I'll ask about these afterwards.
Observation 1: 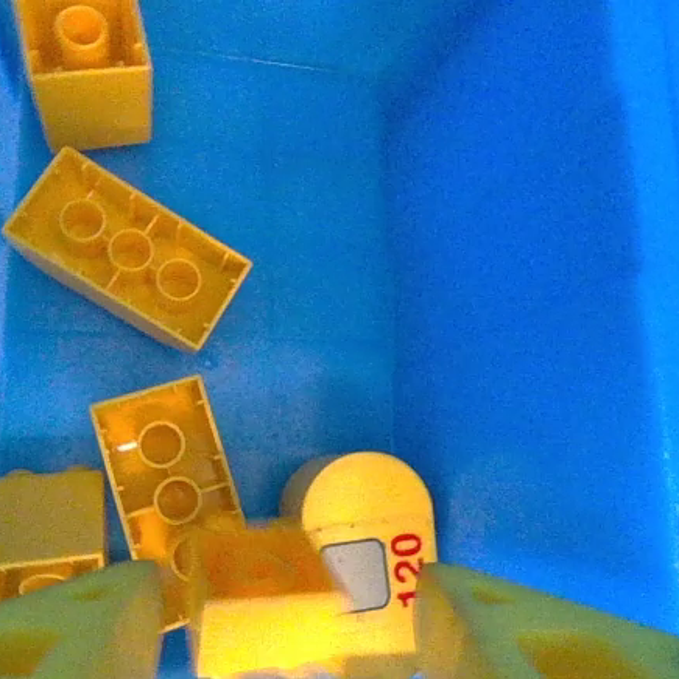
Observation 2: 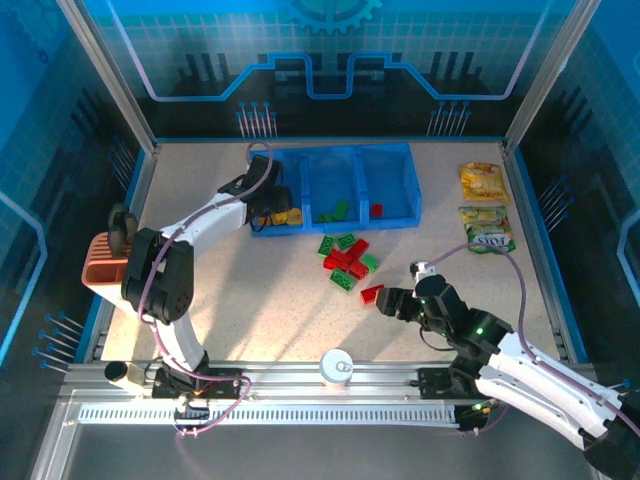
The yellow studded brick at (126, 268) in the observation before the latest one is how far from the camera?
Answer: ~0.174 metres
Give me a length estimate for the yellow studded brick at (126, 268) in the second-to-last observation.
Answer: ~0.064 metres
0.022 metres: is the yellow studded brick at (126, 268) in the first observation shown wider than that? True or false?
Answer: True
